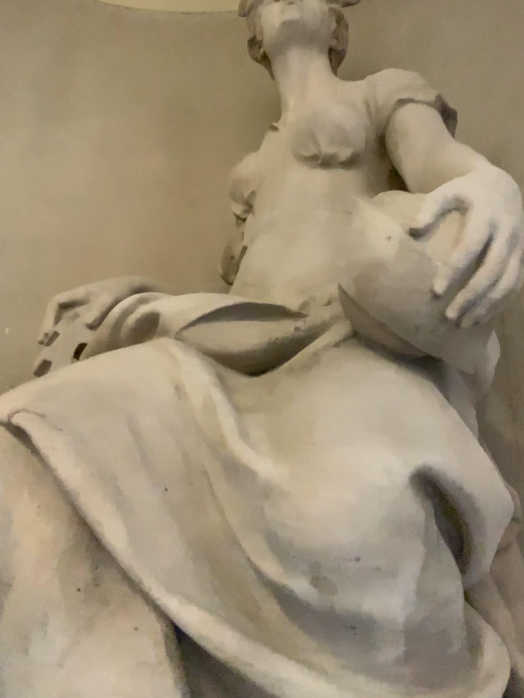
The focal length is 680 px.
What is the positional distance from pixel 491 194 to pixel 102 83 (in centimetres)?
255

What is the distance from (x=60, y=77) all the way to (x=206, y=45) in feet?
2.46

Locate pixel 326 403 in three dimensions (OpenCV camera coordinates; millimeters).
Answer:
(114, 96, 1200)

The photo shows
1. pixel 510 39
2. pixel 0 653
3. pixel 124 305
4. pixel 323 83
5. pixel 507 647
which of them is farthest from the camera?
pixel 510 39

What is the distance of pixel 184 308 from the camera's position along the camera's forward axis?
1598 millimetres

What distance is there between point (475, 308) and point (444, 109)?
46.3 inches

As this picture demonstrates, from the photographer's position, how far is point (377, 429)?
44.9 inches

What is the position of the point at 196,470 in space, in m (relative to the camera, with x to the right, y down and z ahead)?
(-0.12, 0.23, 1.30)

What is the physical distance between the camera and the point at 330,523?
1038mm

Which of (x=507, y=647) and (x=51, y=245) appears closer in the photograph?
(x=507, y=647)

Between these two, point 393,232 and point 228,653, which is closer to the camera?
point 228,653

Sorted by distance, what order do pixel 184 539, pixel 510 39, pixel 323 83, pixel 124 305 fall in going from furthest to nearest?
1. pixel 510 39
2. pixel 323 83
3. pixel 124 305
4. pixel 184 539

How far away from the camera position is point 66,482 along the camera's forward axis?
1.10 metres

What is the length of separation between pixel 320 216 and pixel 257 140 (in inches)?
53.7

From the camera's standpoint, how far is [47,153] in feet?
9.97

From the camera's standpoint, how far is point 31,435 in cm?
114

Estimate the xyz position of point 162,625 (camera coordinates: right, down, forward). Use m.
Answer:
(-0.16, 0.44, 1.11)

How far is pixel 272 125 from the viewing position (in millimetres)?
3182

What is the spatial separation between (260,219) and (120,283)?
21.5 inches

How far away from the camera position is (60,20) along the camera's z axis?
11.0 ft

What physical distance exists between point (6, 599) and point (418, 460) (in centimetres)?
68

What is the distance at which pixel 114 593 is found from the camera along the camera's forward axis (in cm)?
114

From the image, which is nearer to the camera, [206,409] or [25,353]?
[206,409]
